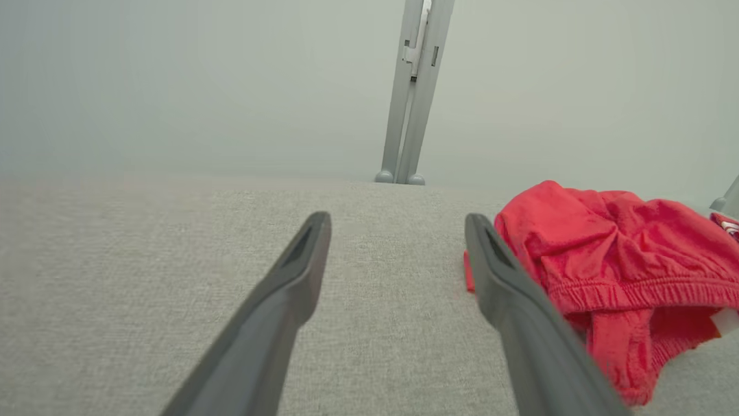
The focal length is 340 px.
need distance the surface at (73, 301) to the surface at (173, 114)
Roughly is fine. around 51 cm
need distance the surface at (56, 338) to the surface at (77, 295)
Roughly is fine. around 3 cm
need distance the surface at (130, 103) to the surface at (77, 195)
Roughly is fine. around 38 cm
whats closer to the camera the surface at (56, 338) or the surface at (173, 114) the surface at (56, 338)
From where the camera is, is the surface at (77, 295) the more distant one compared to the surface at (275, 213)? no
